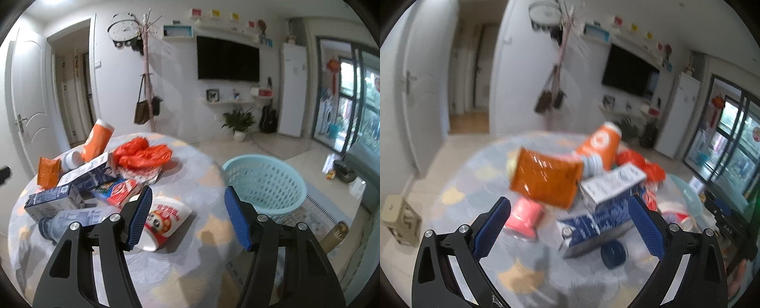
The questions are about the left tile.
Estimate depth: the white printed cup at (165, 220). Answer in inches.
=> 6.1 in.
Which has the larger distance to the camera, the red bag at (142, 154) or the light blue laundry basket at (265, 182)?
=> The light blue laundry basket.
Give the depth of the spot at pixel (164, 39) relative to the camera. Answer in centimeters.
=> 135.2 cm.
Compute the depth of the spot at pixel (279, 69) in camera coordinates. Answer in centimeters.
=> 197.2 cm.
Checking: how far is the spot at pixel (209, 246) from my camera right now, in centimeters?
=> 14.9 cm.
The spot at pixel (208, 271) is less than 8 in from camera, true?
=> Yes.
